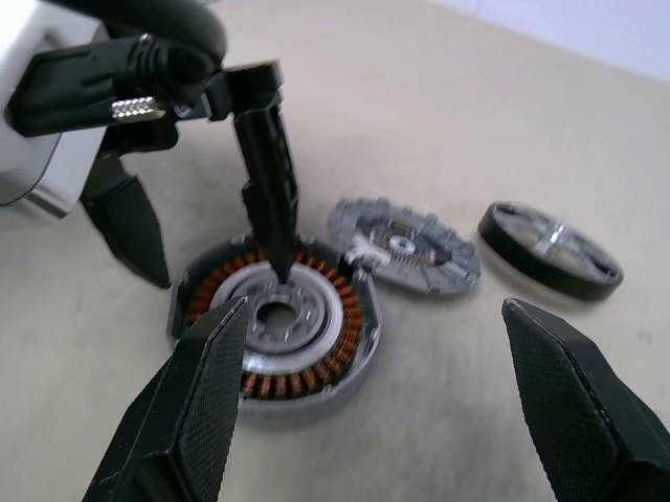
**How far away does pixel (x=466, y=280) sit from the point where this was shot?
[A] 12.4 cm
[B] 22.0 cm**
B

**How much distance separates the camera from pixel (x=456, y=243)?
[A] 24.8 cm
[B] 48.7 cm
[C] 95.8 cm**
A

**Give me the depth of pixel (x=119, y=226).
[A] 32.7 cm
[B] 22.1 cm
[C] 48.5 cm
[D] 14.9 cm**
D

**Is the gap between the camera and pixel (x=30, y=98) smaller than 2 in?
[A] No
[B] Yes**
A

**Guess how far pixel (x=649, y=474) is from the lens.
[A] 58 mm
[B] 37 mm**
A

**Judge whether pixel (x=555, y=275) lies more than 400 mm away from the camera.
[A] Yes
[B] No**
B

